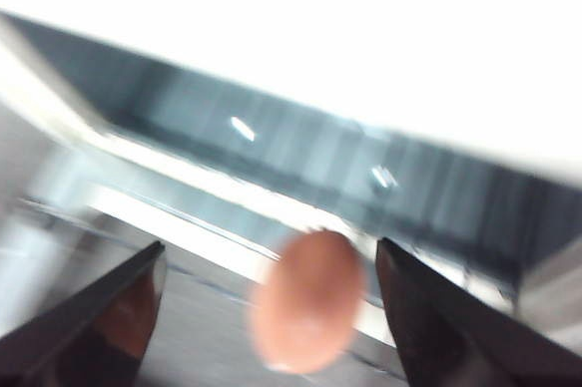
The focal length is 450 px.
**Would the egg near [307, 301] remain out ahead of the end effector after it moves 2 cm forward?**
Yes.

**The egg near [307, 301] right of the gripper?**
Yes.

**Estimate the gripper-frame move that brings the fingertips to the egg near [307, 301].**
Right: 1.3 cm, down: 4.4 cm, forward: 3.3 cm.

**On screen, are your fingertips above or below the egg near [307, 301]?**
Above.

